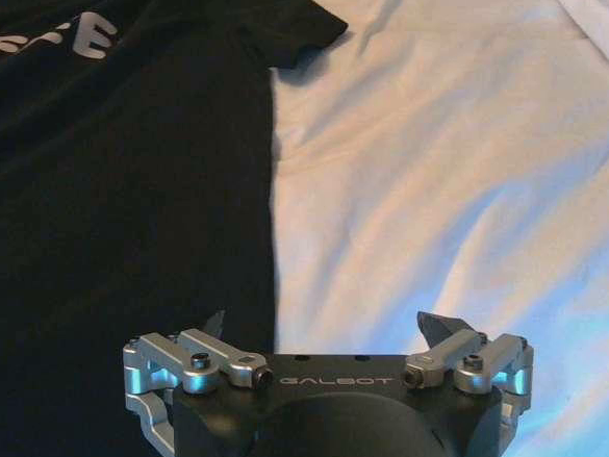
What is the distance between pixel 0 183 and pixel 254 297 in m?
0.221

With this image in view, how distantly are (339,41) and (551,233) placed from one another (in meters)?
0.297

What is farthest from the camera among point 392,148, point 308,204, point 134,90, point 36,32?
point 36,32

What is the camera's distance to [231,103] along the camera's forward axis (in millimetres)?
380

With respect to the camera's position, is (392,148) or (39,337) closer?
(39,337)

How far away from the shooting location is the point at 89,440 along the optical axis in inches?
8.81

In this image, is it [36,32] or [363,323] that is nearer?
[363,323]

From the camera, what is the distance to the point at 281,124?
373 mm

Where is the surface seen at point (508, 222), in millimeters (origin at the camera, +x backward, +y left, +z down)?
(-304, -152, -5)

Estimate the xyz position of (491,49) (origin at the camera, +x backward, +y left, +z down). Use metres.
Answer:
(-0.439, -0.203, -0.195)

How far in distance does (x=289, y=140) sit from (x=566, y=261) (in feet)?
0.769

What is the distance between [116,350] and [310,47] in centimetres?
33.9

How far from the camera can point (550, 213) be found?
0.307 m

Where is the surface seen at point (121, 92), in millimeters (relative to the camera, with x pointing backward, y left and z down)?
(-384, 175, -130)

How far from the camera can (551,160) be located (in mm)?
338

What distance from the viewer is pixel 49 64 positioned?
15.41 inches

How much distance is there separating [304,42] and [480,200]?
23.9 centimetres

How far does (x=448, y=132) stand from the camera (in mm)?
360

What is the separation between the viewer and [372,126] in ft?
1.210

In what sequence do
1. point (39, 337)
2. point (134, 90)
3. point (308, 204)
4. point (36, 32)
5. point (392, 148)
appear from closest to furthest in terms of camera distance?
point (39, 337) < point (308, 204) < point (392, 148) < point (134, 90) < point (36, 32)

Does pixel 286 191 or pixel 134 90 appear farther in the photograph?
pixel 134 90

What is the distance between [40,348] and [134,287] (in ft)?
0.207

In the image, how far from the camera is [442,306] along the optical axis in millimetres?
271
